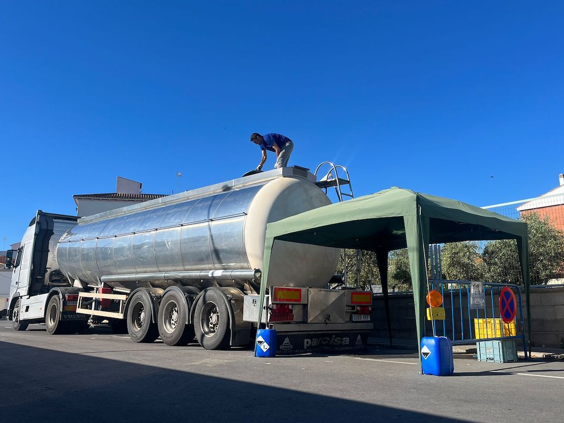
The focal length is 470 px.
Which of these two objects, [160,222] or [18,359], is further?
[160,222]

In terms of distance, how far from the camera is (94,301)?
13793 mm

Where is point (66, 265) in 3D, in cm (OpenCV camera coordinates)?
(-710, 177, 1564)

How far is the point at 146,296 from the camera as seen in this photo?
11.3 m

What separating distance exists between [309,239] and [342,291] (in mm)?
1246

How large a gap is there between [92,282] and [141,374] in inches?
366

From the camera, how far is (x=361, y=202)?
7.81 m

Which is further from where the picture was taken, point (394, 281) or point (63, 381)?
point (394, 281)

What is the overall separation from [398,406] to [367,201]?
3.91 m

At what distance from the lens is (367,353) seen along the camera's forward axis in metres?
9.34

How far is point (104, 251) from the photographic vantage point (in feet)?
44.5

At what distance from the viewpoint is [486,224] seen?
7803 mm

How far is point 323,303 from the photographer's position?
9160 millimetres

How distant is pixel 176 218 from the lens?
11.4 meters

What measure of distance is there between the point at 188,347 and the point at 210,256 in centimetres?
212

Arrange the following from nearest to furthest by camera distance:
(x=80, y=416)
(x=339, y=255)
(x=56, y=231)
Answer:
(x=80, y=416), (x=339, y=255), (x=56, y=231)

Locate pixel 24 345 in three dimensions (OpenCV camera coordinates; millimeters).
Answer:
(-5890, 3061, 10914)

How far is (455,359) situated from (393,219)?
2818 mm

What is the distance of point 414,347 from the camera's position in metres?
10.9

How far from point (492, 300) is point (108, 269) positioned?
10.1 meters

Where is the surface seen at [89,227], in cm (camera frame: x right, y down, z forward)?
(-608, 52, 1502)

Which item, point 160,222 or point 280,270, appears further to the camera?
point 160,222

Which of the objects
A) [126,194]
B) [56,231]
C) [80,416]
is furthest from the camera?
[126,194]
